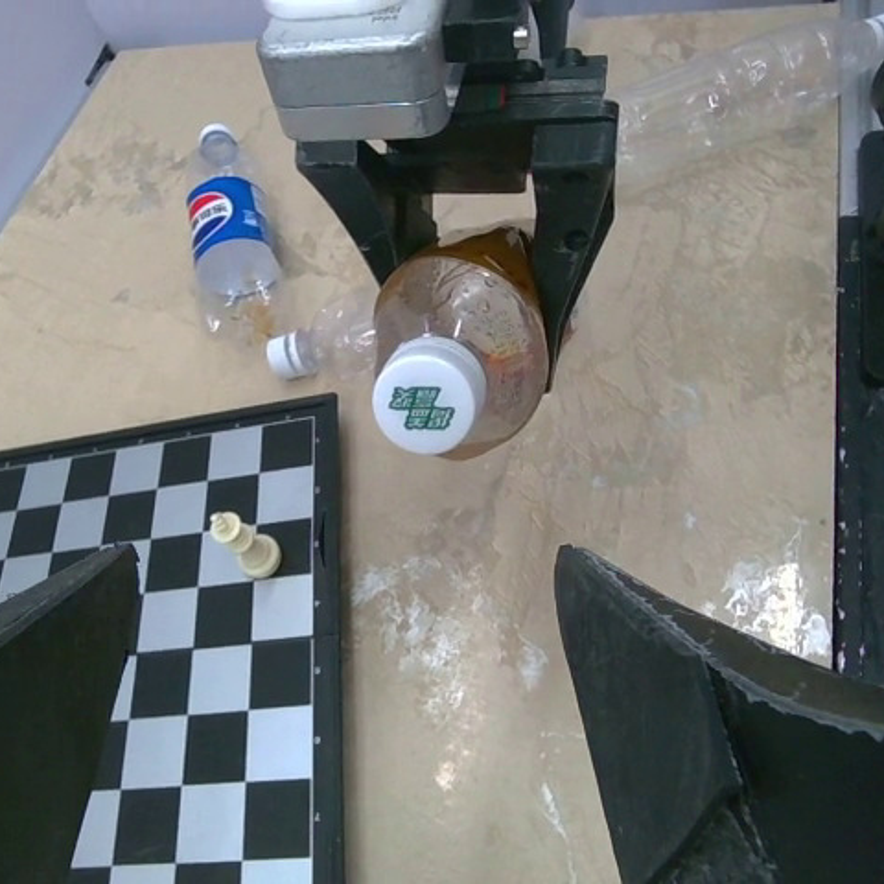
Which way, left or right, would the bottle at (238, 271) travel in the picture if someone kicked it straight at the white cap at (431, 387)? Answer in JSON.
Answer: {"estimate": "right"}
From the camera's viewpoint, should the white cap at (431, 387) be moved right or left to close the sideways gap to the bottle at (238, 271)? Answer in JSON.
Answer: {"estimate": "left"}
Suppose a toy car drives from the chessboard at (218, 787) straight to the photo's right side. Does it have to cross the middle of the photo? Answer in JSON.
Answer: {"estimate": "yes"}
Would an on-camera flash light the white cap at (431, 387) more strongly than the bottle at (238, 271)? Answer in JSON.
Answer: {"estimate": "yes"}
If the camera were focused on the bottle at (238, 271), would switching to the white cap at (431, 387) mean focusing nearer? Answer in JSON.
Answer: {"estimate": "yes"}
